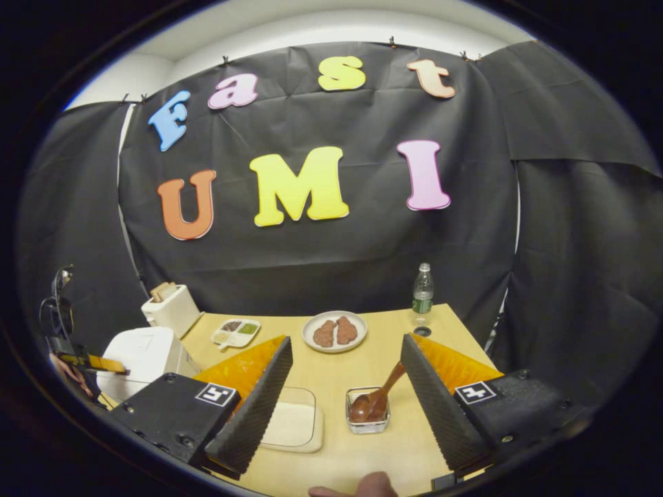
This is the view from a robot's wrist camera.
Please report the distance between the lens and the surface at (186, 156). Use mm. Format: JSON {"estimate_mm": 723}
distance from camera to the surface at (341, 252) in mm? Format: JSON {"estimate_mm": 810}
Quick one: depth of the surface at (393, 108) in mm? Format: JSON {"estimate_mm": 706}
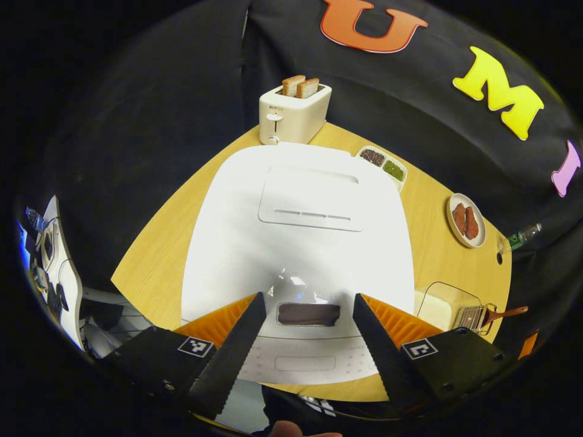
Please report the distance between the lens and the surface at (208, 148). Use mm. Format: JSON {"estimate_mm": 711}
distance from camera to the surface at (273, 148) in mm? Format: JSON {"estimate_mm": 232}
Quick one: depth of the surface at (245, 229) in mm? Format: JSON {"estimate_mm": 177}
